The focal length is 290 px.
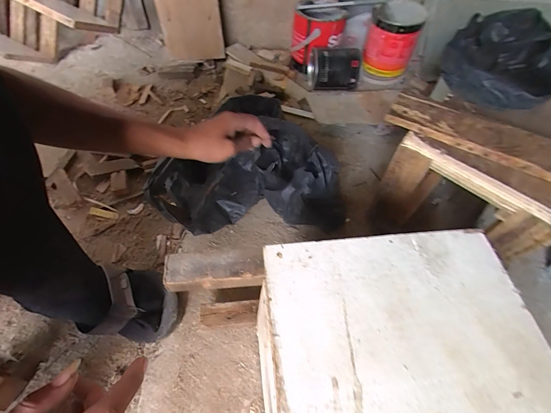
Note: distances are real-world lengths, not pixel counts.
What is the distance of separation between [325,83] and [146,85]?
0.547m

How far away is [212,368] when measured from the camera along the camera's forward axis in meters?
0.438

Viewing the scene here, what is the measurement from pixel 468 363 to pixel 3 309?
0.688 m

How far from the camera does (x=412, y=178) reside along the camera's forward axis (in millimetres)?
476

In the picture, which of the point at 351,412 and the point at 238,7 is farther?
the point at 238,7

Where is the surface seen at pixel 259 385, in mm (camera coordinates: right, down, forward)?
(-24, 261, 428)

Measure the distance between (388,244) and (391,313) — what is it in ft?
0.236

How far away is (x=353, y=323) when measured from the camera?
10.32 inches

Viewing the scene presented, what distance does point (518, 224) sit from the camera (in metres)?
0.399

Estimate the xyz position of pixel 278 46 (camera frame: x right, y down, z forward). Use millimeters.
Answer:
(9, -541, 998)

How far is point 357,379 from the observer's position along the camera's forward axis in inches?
9.40

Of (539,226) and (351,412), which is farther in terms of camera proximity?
(539,226)

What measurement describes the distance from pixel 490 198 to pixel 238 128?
1.215ft

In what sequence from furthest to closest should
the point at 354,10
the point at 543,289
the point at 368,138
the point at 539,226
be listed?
1. the point at 354,10
2. the point at 368,138
3. the point at 543,289
4. the point at 539,226

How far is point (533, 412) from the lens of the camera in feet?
0.766

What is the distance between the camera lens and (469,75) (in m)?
0.463

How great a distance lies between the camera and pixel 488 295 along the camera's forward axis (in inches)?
11.24

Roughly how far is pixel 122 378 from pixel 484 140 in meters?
0.491

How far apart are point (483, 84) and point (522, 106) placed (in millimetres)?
68

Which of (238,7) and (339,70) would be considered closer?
(339,70)

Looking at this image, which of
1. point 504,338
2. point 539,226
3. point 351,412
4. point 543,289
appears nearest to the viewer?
point 351,412

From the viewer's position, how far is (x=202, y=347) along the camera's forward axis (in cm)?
45.5

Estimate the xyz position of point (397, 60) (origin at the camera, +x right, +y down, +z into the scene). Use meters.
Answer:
(0.370, -0.442, 0.892)
